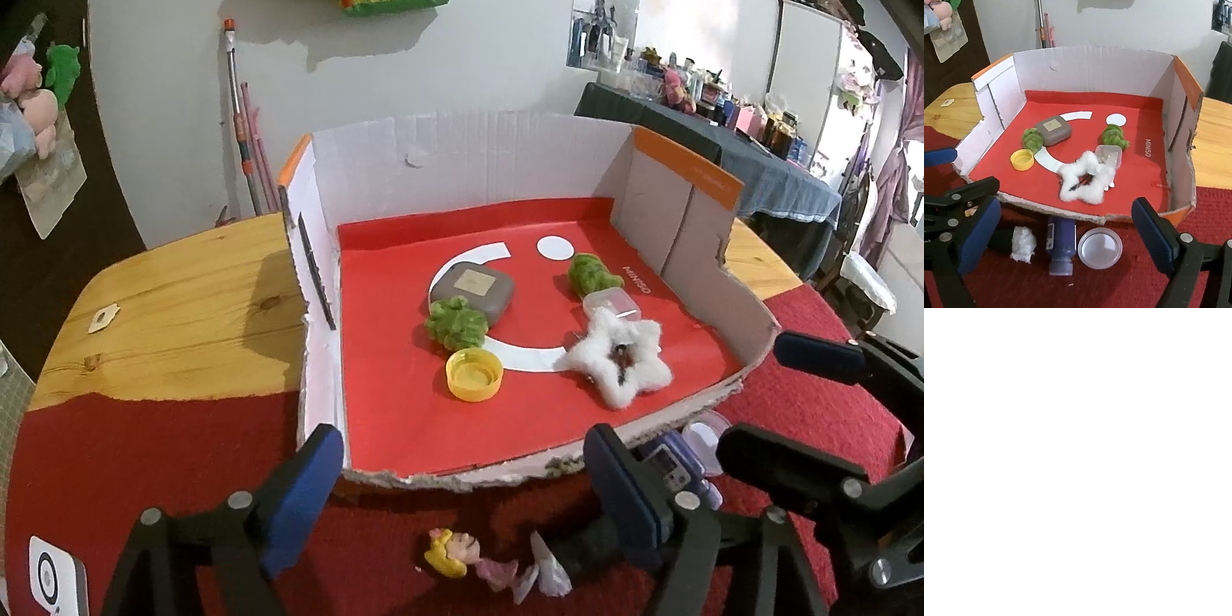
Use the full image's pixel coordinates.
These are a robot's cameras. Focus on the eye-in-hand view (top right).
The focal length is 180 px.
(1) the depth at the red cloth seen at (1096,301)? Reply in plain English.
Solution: The red cloth seen at (1096,301) lies at roughly 12.0 centimeters from the camera.
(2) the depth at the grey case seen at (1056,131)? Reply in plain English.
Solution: The grey case seen at (1056,131) lies at roughly 25.5 centimeters from the camera.
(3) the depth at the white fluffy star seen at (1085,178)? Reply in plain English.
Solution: The white fluffy star seen at (1085,178) lies at roughly 20.1 centimeters from the camera.
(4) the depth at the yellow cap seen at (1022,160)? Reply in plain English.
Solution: The yellow cap seen at (1022,160) lies at roughly 24.0 centimeters from the camera.
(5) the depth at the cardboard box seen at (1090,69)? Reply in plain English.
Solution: The cardboard box seen at (1090,69) lies at roughly 27.7 centimeters from the camera.
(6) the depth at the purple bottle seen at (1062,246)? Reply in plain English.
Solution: The purple bottle seen at (1062,246) lies at roughly 14.3 centimeters from the camera.
